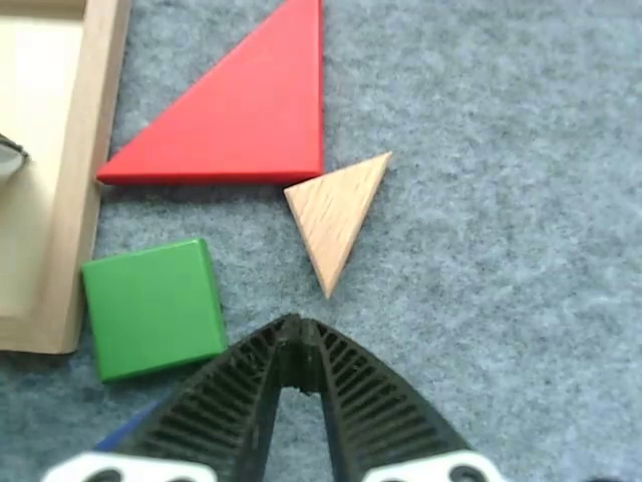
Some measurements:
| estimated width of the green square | 36mm |
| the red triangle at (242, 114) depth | 137mm |
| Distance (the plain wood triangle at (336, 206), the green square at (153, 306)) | 59mm |
